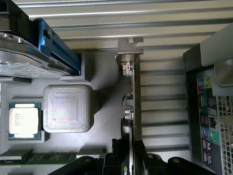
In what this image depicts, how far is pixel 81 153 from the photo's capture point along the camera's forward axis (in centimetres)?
20.2

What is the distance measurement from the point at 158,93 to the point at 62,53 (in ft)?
0.52

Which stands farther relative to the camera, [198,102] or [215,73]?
[198,102]

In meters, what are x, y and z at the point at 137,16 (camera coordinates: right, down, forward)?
(0.035, -0.117, 0.239)

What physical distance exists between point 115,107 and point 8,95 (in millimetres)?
169

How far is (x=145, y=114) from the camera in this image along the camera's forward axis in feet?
0.76

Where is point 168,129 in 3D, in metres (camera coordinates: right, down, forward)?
(0.083, 0.066, 0.229)

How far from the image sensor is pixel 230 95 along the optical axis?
152mm

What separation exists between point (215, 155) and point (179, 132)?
5.6 cm

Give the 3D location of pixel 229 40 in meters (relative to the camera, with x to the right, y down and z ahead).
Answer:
(0.104, -0.044, 0.133)

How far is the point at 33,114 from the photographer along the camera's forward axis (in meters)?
0.21

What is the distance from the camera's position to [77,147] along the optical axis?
22.0 centimetres

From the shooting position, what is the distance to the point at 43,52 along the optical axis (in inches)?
3.97

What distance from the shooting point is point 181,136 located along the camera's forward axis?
0.23m

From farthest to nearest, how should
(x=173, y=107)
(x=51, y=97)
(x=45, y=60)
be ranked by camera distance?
(x=173, y=107) → (x=45, y=60) → (x=51, y=97)

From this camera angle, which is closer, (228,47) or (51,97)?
(51,97)

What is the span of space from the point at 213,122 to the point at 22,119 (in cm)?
26.1

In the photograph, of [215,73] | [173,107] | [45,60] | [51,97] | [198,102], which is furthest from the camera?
[173,107]

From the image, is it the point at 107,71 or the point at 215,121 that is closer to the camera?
the point at 215,121

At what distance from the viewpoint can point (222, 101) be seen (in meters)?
0.16

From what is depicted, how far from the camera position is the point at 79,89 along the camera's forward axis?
8.4 centimetres

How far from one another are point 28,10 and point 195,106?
1.005 feet

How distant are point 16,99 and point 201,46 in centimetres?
26.6
